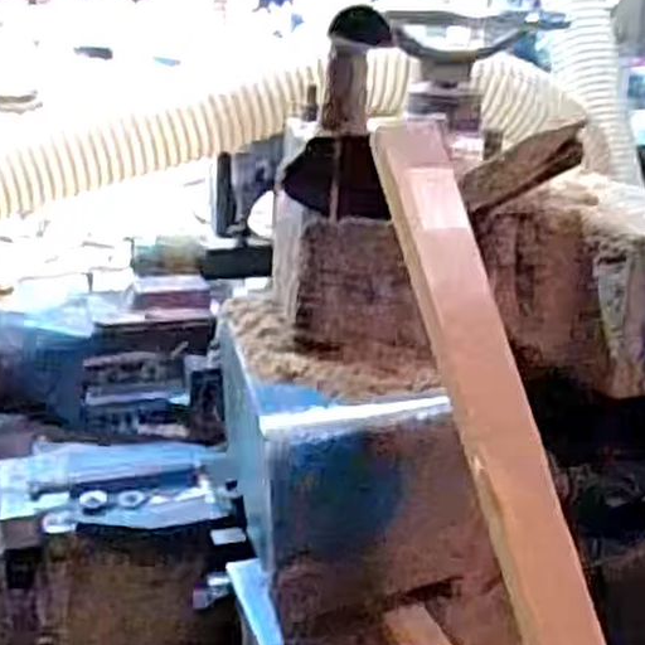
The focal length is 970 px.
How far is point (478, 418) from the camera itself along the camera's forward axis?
546 millimetres

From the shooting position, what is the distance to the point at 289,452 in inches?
27.39

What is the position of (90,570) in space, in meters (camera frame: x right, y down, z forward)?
(-0.236, 0.252, 0.972)

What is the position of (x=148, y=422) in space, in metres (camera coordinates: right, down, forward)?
(-0.207, 0.120, 1.152)

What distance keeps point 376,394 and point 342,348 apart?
6.5cm

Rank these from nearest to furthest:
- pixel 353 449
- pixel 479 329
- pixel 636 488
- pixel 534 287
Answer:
pixel 479 329 < pixel 353 449 < pixel 534 287 < pixel 636 488

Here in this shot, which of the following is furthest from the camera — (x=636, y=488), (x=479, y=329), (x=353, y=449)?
(x=636, y=488)

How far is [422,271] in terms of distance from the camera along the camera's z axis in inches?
22.45

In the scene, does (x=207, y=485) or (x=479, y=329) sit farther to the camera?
(x=207, y=485)

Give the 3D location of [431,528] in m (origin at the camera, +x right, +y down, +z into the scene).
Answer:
(0.085, 0.162, 0.743)

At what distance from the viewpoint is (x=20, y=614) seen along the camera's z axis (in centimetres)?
99.0

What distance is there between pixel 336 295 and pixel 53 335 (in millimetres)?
497

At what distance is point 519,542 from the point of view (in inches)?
20.69

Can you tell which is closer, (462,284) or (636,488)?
(462,284)

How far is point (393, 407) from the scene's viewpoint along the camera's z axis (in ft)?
2.357

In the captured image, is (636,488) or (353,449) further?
(636,488)

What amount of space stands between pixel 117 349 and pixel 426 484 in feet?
1.750

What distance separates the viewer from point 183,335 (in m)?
1.156

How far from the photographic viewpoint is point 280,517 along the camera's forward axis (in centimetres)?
70.8

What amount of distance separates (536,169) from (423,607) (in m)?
0.365

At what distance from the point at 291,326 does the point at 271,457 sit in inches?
6.45

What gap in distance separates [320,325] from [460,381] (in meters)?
0.254

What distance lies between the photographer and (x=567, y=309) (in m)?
0.818
